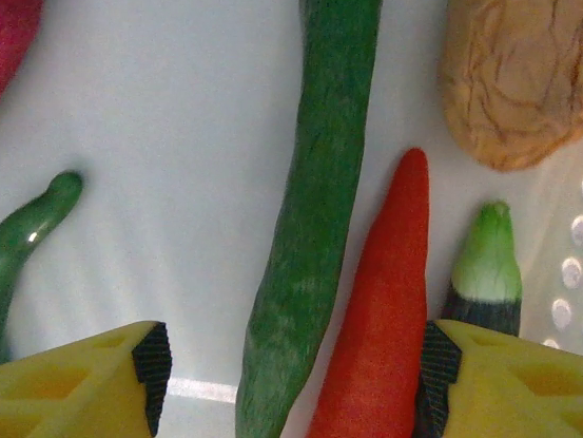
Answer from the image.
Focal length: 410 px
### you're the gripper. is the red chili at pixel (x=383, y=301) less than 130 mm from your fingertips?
yes

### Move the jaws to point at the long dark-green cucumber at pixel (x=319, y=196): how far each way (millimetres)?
right: 8 / up: 13

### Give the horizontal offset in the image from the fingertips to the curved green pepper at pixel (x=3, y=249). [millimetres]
left: 102

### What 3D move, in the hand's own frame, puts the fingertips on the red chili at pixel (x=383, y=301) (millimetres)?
right: 30 / down: 23 / forward: 40

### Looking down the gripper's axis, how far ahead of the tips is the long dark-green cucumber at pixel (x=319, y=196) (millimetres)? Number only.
45

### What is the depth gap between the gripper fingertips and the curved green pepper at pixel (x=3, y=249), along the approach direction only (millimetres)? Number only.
51

